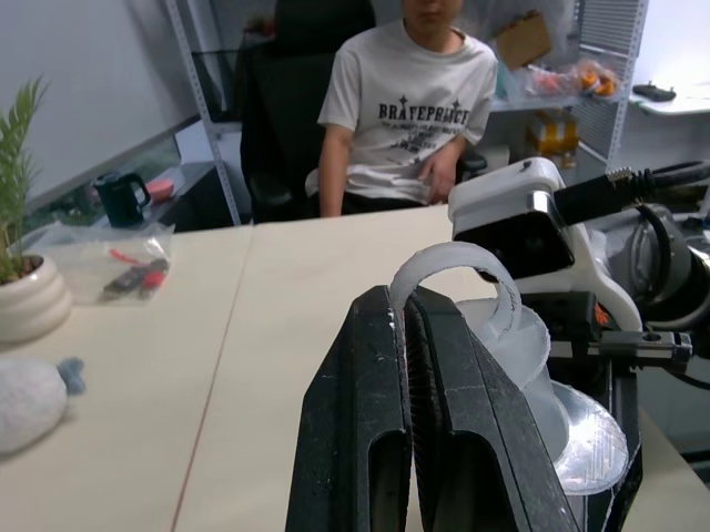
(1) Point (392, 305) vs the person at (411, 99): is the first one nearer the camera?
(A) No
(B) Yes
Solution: B
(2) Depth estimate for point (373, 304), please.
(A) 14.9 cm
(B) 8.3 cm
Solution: B
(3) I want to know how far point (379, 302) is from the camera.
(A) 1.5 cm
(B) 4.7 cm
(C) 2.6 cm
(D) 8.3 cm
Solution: D
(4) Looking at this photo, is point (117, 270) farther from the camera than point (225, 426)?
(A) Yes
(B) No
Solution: A
